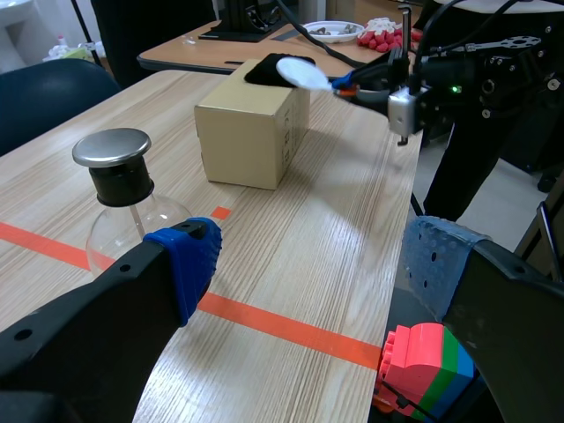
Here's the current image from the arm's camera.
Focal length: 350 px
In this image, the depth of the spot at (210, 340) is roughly 11.3 in.
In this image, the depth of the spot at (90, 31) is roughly 89.1 in.
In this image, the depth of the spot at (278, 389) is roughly 10.1 in.
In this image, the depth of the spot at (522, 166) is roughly 68.9 in.
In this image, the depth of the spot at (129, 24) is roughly 50.5 in.
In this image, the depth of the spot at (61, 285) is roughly 13.2 in.
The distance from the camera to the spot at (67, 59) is 26.2 in.
